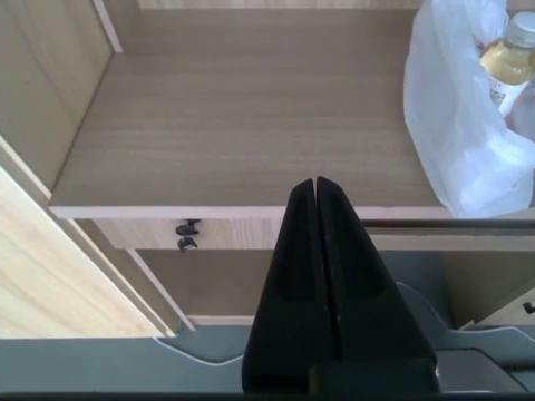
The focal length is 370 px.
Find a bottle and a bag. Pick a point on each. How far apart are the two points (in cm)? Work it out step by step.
Bottle: at (513, 56), depth: about 42.0 cm
Bag: at (480, 157), depth: about 39.7 cm
Difference across the image: about 13.1 cm
Depth difference = 42.0 - 39.7 = 2.3 cm
Total distance = sqrt(difference across the image^2 + depth difference^2) = sqrt(13.1^2 + 2.3^2) = 13.3 cm
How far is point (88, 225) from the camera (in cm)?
58.3
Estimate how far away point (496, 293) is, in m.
0.91
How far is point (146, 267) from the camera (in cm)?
73.9
